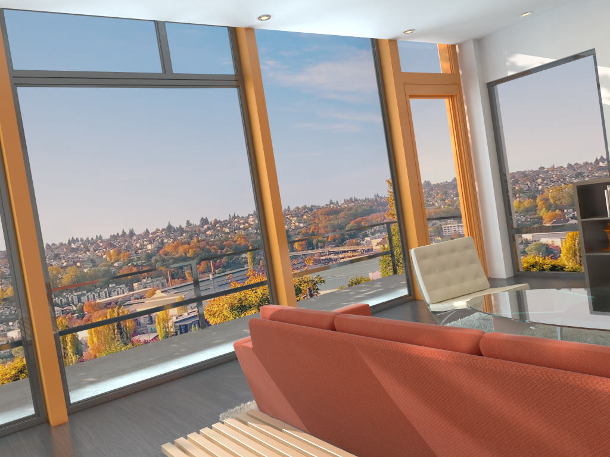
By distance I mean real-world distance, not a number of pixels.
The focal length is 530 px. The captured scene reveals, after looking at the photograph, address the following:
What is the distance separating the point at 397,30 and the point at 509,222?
2.92 m

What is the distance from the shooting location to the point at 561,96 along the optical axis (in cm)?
622

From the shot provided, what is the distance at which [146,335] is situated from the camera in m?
4.59

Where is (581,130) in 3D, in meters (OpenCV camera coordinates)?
(3.19, -1.08, 6.09)

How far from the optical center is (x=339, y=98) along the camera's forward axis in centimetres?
603

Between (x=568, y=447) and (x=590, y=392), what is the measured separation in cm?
22

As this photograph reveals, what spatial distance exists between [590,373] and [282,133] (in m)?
4.45

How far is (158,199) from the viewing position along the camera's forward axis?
186 inches

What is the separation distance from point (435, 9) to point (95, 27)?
10.9ft

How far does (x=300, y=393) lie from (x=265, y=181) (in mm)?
2914

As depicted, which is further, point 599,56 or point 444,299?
point 599,56

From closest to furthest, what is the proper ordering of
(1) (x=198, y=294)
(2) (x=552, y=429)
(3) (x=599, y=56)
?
(2) (x=552, y=429)
(1) (x=198, y=294)
(3) (x=599, y=56)

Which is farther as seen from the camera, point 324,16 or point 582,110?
point 582,110

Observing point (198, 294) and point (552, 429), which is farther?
point (198, 294)

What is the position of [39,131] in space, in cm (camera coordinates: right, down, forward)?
(-211, -74, 420)

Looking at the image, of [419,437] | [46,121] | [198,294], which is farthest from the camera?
[198,294]

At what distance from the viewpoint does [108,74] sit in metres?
4.51

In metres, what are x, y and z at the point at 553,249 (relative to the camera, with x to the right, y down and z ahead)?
(3.09, 0.31, 6.57)

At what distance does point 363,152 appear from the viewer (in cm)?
619

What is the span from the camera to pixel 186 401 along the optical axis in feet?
13.3

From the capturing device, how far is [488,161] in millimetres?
6897

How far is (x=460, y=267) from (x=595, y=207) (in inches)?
79.3

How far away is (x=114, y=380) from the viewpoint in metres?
4.42
